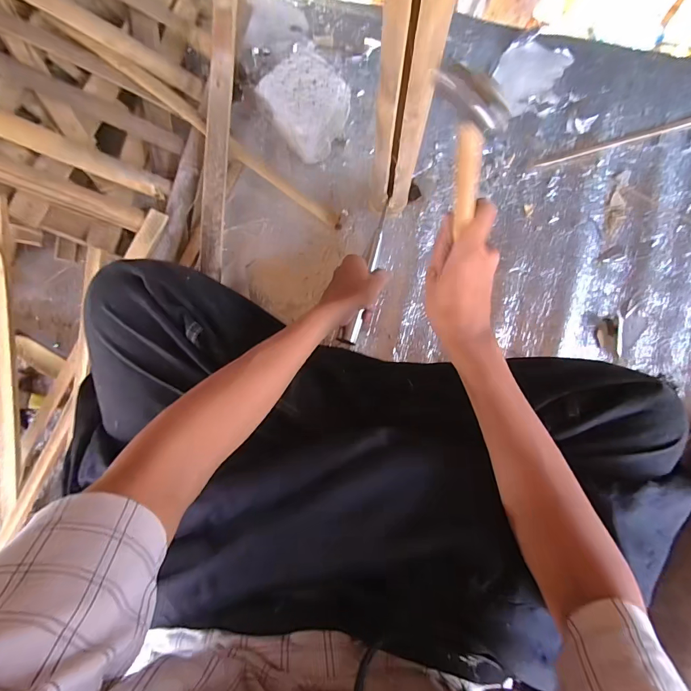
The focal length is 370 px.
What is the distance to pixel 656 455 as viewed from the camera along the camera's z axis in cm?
37.7

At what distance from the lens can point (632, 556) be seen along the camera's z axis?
0.355 metres

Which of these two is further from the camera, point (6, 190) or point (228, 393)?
point (6, 190)

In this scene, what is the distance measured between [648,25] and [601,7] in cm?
14.9

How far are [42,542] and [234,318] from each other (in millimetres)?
269

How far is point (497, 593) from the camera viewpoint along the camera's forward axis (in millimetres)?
364

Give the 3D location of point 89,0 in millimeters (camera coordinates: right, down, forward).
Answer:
(-400, -540, 583)

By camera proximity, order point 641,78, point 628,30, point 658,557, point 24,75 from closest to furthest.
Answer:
1. point 658,557
2. point 24,75
3. point 641,78
4. point 628,30

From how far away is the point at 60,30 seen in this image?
0.542 metres

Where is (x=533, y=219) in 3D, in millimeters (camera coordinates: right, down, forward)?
(303, -204, 603)

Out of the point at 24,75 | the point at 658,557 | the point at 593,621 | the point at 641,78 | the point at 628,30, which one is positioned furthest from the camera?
the point at 628,30

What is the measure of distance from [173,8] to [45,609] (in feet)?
2.703

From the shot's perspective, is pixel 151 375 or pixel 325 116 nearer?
pixel 151 375

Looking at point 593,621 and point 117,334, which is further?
point 117,334

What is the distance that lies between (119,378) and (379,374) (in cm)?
30.0

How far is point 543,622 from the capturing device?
1.199ft

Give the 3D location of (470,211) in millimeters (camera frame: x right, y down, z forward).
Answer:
(115, -124, 345)

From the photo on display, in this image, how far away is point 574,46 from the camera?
2.106 feet

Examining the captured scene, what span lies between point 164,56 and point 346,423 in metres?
0.662

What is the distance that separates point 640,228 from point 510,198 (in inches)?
8.15

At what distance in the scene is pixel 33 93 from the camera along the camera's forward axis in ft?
1.751

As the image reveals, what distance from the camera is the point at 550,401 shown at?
0.411m

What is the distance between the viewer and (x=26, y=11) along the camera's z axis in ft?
1.715
